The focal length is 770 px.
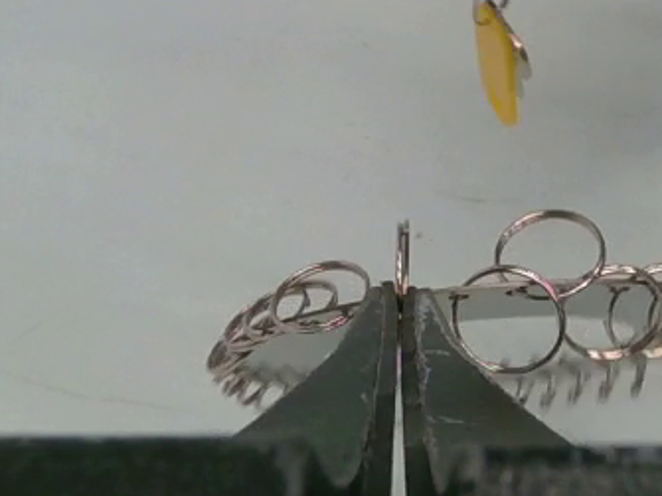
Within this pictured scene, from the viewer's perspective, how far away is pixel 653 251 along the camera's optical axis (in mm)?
362

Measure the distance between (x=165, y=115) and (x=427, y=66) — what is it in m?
0.19

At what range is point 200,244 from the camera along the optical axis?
480mm

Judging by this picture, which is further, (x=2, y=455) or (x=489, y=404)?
(x=489, y=404)

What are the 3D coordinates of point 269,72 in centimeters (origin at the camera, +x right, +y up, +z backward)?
(-3.9, 11.4, -50.3)

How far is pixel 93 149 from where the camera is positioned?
0.55 metres

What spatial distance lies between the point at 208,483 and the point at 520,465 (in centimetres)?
1.4

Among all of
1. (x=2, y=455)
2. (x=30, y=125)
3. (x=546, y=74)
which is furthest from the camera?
(x=30, y=125)

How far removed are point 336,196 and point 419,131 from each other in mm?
61

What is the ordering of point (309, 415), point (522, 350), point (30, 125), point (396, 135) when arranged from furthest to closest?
point (30, 125)
point (396, 135)
point (522, 350)
point (309, 415)

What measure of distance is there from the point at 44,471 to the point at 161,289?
455 millimetres

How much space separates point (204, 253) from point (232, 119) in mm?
91

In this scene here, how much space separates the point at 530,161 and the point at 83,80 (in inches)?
13.41

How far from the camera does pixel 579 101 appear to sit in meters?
0.40

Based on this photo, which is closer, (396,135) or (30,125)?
(396,135)

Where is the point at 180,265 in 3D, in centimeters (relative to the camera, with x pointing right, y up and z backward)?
(-9.0, -1.0, -48.1)

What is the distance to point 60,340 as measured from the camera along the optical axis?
0.50 m

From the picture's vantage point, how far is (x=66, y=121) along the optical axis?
22.33 inches

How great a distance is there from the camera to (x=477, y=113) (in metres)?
0.43

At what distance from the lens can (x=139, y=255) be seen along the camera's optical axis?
0.50 m

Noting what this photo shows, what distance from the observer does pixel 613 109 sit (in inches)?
15.49

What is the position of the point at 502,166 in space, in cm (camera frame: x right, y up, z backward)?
(9.3, 4.4, -41.0)
